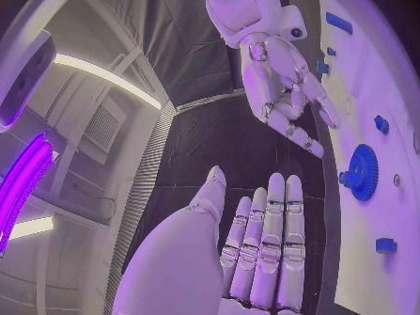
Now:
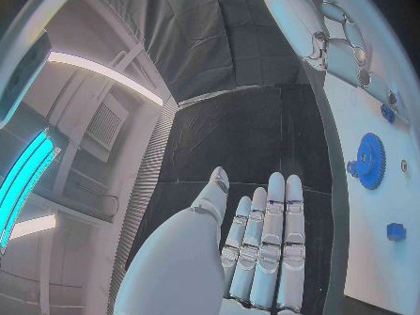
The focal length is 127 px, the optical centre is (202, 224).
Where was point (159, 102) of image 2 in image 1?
[157, 105]
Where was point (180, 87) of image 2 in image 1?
[178, 92]
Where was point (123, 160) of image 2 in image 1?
[121, 163]
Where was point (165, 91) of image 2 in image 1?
[163, 95]
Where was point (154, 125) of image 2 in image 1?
[152, 129]
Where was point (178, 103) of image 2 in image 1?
[176, 108]
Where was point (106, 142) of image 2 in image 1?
[104, 144]
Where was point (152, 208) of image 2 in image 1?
[149, 211]
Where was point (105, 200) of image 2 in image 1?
[102, 203]
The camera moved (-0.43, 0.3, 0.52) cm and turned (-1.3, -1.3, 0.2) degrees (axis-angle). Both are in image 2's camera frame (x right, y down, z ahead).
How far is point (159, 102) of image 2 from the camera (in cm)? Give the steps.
Match in image 1: (157, 105)
Lens distortion: too large to triangulate
Depth: about 148.1 cm
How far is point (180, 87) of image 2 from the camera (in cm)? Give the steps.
Match in image 1: (178, 92)
Lens distortion: too large to triangulate
Depth: about 102.3 cm
